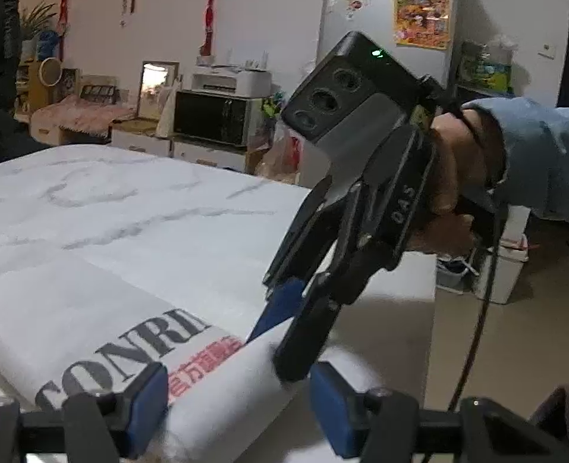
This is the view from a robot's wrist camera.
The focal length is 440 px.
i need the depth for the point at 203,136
237cm

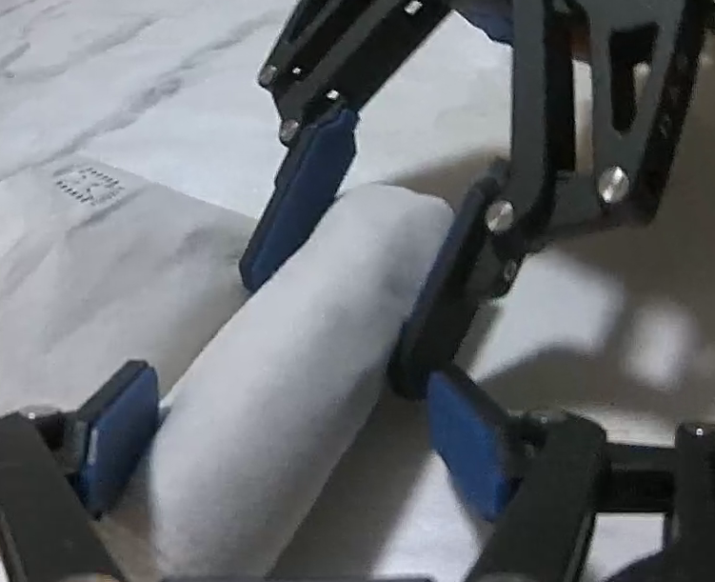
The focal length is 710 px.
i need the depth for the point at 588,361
20cm

